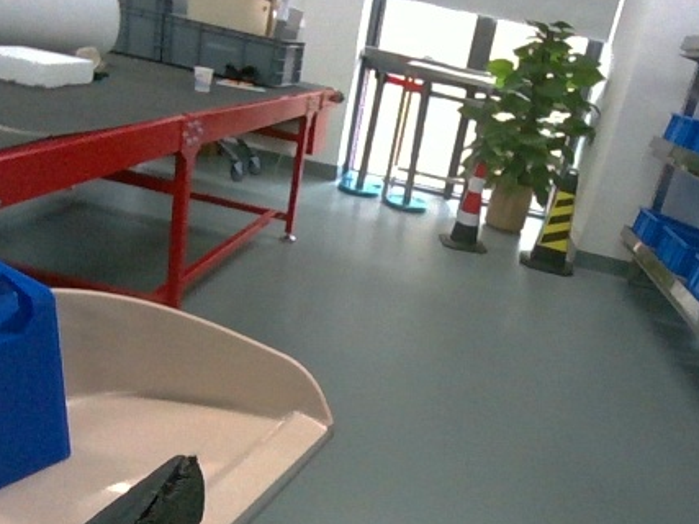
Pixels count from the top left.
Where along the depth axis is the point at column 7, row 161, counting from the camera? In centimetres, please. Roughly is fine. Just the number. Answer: 135
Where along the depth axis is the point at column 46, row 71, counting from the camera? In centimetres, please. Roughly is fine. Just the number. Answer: 207
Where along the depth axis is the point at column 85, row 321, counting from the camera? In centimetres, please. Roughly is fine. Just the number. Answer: 36
